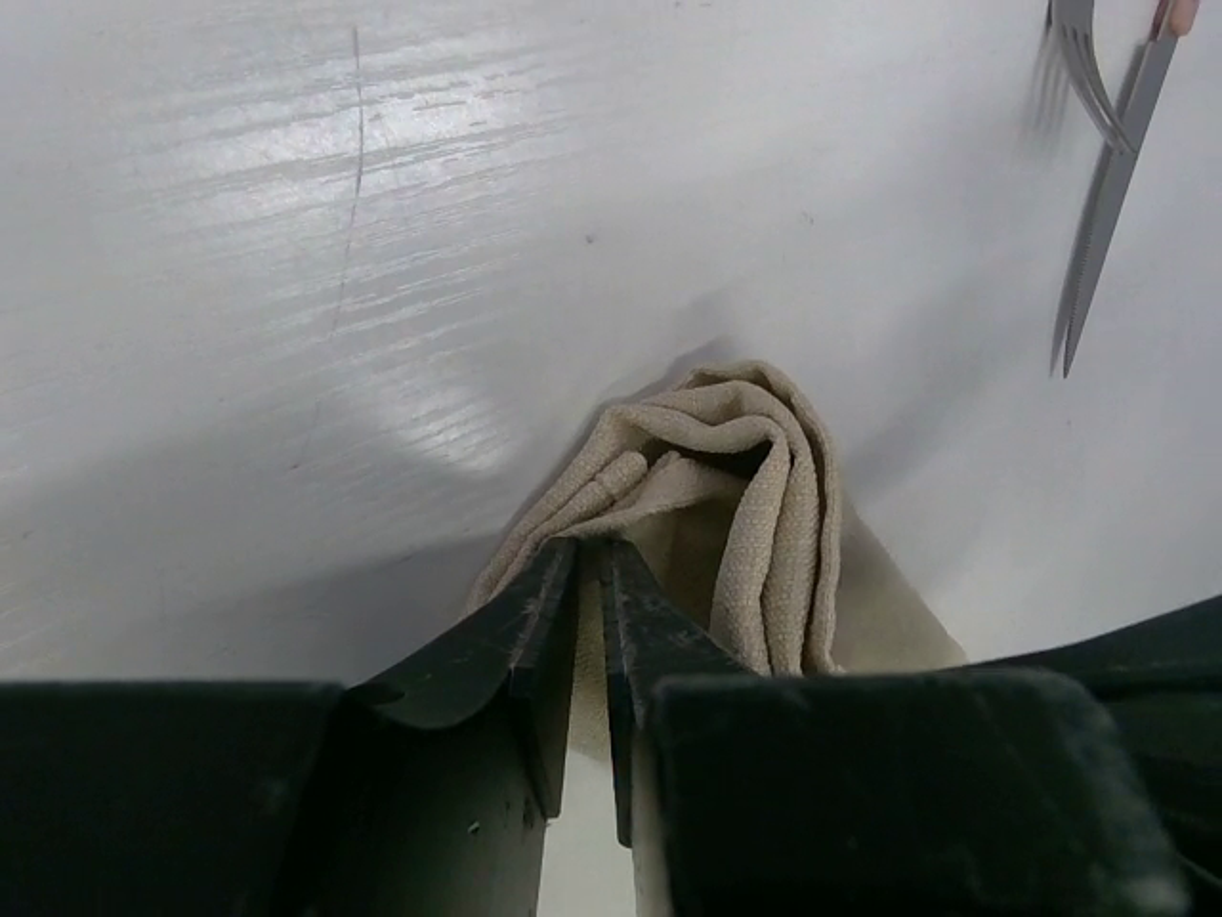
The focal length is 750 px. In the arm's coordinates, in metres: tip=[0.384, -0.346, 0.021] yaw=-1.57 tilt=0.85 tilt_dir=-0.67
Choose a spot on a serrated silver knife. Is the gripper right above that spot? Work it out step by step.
Serrated silver knife: at (1117, 163)
Going straight down, the gripper lands at: (583, 548)
Error right in the image ≈ 0.228 m
Error up in the image ≈ 0.090 m
Image right, in the arm's axes = (cos(yaw), sin(yaw)) = (cos(-1.57), sin(-1.57)) = (0.001, -1.000)
Image up, in the arm's axes = (-sin(yaw), cos(yaw)) = (1.000, 0.001)
Move = error right × image right + error up × image up = 0.228 × (0.001, -1.000) + 0.090 × (1.000, 0.001) = (0.090, -0.228) m
New position = tip + move = (0.384, -0.346) + (0.090, -0.228) = (0.474, -0.574) m
Length of the move = √(0.090² + (-0.228)²) = 0.245 m
Lined up (within 0.02 m)? 0.245 ≥ 0.02, so no
